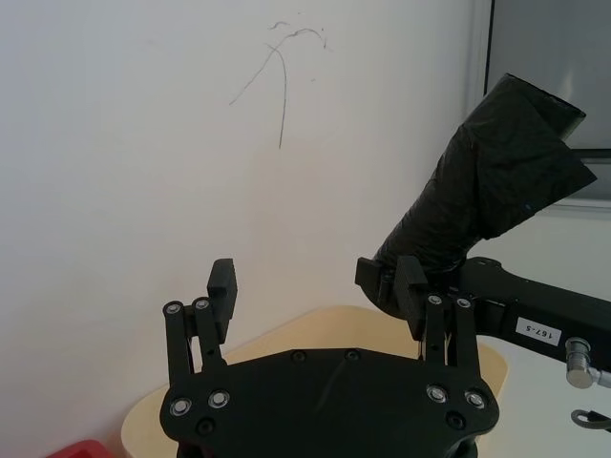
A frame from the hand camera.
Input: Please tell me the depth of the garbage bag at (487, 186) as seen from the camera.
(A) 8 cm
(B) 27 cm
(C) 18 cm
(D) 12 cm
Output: (C)
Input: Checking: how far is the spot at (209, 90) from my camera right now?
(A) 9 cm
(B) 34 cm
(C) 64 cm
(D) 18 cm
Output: (B)
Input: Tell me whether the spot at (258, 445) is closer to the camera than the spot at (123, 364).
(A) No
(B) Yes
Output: (B)
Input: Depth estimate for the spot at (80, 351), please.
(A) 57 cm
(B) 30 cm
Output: (B)
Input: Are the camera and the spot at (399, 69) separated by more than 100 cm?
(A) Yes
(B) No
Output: (B)
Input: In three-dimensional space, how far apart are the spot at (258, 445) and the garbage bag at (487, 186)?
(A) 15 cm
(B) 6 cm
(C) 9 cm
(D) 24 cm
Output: (A)
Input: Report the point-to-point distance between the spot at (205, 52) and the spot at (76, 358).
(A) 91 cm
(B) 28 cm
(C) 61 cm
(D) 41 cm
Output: (B)
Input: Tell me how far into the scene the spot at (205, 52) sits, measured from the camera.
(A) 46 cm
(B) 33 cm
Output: (B)
